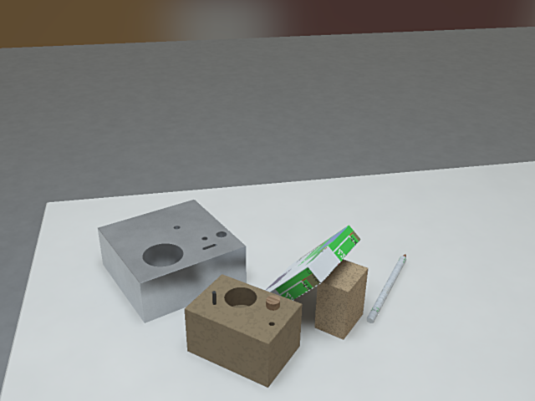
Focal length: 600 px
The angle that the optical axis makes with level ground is 30°.
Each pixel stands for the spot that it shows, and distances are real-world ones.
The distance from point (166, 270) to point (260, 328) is 139 millimeters.
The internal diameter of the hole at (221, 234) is 13 millimeters.
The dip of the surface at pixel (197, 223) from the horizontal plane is 0°.
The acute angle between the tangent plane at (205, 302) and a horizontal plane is 0°.
